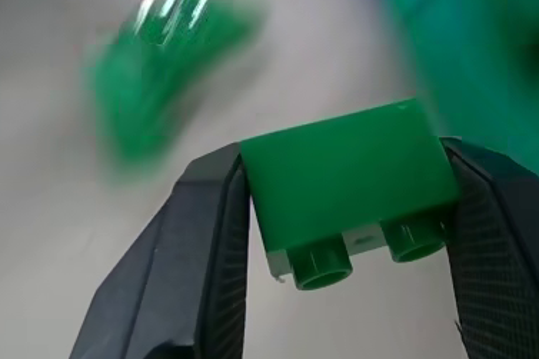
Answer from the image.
1. What's the actual width across the small green block located at 350,182 in mm?
About 22 mm
2. how long the small green block located at 350,182 in real life
Answer in mm.
About 31 mm
3. Work out how far the small green block located at 350,182 is from the camera's viewpoint. Answer in mm.
About 87 mm
